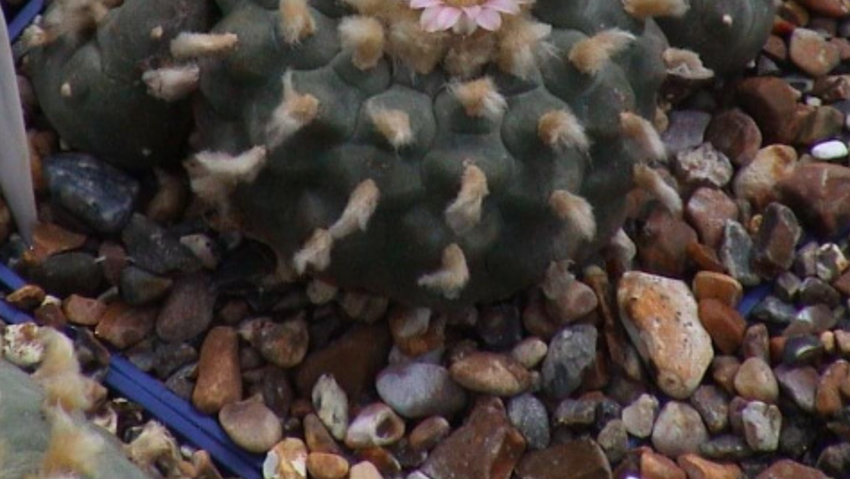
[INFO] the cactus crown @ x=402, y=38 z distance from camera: 275 mm
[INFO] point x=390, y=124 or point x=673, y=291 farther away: point x=673, y=291
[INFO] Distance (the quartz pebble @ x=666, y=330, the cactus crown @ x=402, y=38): 66 mm
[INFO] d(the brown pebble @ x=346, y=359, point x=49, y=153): 57 mm
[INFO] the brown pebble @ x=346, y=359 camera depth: 305 mm
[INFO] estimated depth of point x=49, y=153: 321 mm
